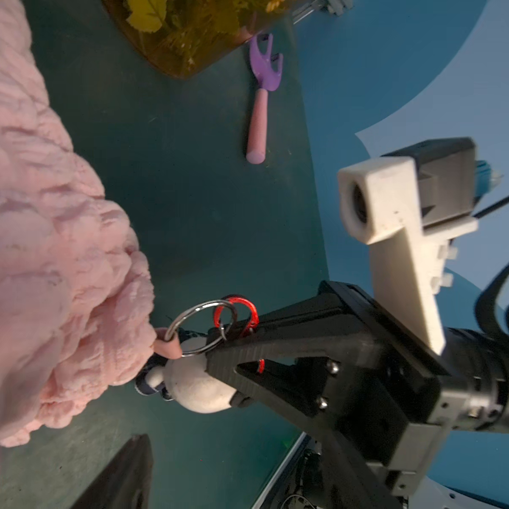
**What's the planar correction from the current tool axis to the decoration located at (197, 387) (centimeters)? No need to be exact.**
left: 2 centimeters; down: 3 centimeters

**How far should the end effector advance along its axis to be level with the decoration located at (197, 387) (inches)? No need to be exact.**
2 inches

